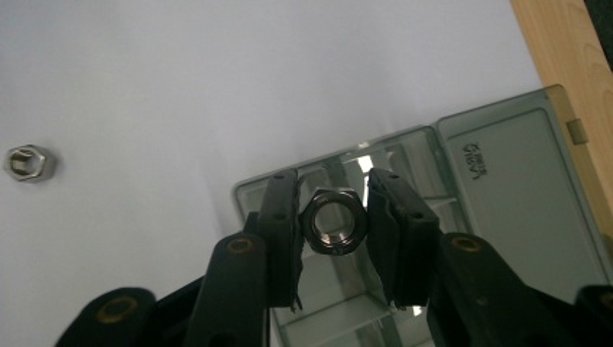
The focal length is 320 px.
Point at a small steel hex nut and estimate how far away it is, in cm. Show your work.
Position in the image: (28, 161)
Edge pixels: (30, 145), (30, 181)
Size in the image = 181 - 145 = 36 px
Actual size: about 2.2 cm
Distance = focal length * actual size / size in the image = 320 * 2.2 / 36 = 19.6 cm
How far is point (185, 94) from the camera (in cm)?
21.6
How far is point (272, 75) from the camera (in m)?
0.226
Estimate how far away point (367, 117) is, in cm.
23.3
